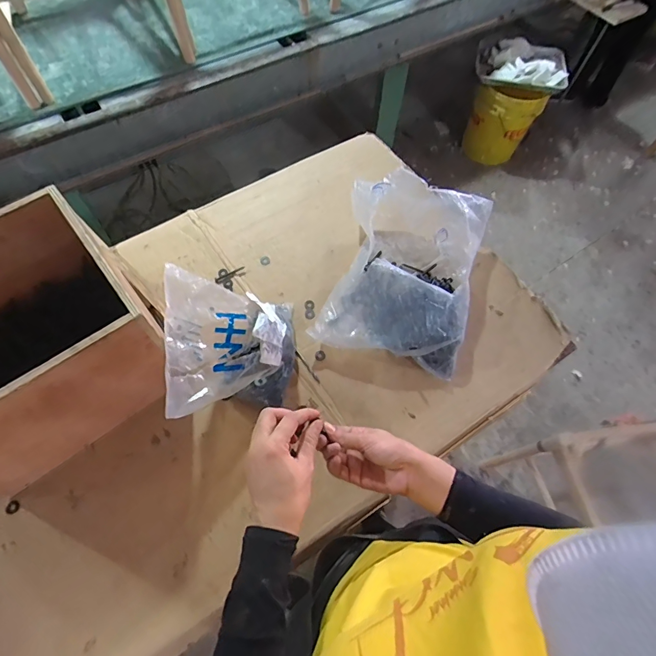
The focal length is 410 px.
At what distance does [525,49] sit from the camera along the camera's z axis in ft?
6.03

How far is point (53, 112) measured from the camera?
1.19m

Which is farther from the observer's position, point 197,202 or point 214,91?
point 197,202

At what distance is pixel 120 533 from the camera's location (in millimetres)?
597

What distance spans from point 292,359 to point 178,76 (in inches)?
43.85

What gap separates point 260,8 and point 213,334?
150.2cm

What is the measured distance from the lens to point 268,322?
62.5cm

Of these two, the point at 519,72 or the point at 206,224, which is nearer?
the point at 206,224

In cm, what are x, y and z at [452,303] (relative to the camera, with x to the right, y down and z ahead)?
(20.7, -4.1, 67.6)

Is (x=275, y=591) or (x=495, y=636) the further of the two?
(x=275, y=591)

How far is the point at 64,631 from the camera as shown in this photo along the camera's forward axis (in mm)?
549

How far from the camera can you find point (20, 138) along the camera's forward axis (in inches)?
43.58

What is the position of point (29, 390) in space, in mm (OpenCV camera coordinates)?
(-345, 72, 468)

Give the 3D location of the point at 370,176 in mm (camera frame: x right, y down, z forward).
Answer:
(96, -346, 928)

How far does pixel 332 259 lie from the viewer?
2.692 feet

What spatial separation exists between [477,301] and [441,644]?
609 mm

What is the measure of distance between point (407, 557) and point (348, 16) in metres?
1.81

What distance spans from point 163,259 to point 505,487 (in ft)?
4.19

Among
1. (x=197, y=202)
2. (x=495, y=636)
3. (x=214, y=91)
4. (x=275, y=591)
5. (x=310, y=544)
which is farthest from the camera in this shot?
(x=197, y=202)

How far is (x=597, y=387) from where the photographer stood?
142.1 cm

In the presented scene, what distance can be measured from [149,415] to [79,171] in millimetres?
986

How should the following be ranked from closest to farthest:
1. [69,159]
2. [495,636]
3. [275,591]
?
[495,636], [275,591], [69,159]

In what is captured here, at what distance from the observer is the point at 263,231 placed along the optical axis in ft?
2.75
